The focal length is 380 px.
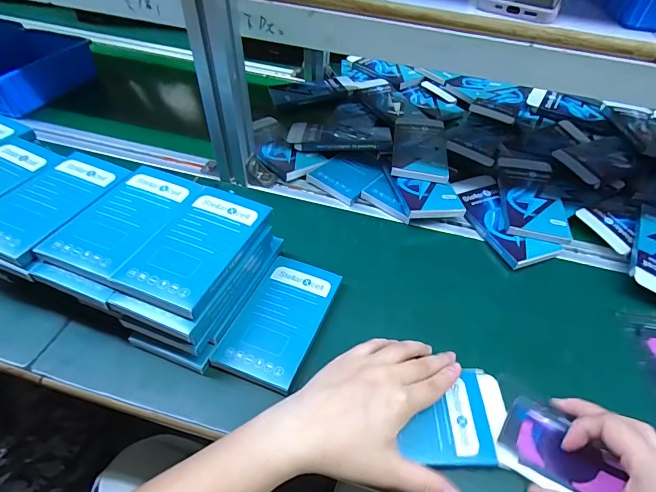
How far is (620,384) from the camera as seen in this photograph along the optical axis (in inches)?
13.58

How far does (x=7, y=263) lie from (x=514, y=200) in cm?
54.3

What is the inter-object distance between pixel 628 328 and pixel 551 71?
801 millimetres

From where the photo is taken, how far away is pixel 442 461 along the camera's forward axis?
29.3 centimetres

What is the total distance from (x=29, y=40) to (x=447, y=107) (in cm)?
79.4

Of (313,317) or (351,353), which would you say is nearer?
(351,353)

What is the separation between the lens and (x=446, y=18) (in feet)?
1.179

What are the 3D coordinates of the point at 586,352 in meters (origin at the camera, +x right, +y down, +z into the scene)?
(0.264, 0.108, 0.370)

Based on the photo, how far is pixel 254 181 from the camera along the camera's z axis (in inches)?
20.89

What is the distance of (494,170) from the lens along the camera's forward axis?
54.3cm

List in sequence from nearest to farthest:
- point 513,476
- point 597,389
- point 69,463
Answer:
point 513,476
point 597,389
point 69,463

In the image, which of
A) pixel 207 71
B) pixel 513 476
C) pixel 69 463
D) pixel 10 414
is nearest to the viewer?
pixel 513 476

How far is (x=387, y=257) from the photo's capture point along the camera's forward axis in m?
0.452

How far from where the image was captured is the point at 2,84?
0.575m

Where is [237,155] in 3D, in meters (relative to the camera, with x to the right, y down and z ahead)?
(-0.116, -0.117, 0.497)

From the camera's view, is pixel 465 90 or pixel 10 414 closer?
pixel 10 414

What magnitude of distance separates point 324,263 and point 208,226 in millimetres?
134

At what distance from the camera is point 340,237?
0.473m

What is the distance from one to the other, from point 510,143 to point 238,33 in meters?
0.418

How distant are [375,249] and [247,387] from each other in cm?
20.9

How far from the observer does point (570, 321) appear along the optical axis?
0.394 m

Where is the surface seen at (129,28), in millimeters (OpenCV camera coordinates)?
(-485, -534, 964)
